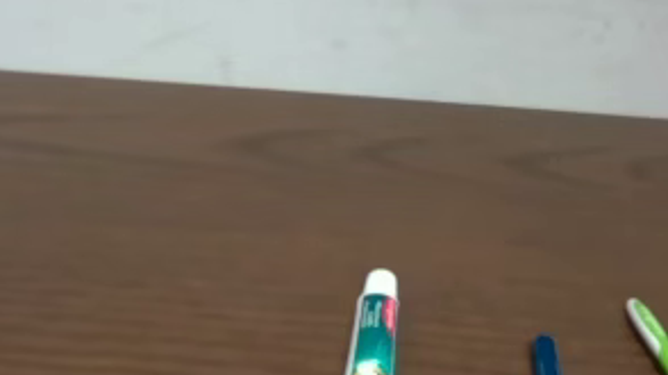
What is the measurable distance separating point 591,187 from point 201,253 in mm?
272

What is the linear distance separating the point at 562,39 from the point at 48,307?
42.4 cm

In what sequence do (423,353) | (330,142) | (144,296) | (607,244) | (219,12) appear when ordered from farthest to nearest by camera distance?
(219,12)
(330,142)
(607,244)
(144,296)
(423,353)

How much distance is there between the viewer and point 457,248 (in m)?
0.43

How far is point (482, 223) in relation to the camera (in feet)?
1.51

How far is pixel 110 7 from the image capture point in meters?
0.59

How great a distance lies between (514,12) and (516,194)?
165 millimetres

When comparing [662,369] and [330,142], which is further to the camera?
[330,142]

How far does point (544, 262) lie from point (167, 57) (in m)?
0.34

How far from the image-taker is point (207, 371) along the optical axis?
1.123 feet

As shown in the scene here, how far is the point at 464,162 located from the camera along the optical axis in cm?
53.0

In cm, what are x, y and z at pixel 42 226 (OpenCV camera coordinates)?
(-16.0, 2.2, 43.7)

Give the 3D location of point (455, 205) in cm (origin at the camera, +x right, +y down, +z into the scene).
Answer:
(8.1, 1.2, 47.9)

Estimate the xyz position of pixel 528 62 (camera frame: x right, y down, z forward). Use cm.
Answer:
(16.1, -10.3, 59.7)

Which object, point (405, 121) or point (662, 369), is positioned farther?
point (405, 121)

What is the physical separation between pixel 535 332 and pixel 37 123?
372 millimetres

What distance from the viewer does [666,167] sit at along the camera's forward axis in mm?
542

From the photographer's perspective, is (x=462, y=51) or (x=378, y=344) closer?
(x=378, y=344)

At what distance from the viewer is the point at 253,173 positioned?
501 millimetres

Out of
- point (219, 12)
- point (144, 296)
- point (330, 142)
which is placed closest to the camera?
point (144, 296)

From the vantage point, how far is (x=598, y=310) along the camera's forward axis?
1.280ft

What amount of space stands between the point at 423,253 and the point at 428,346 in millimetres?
81

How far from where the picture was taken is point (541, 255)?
434mm
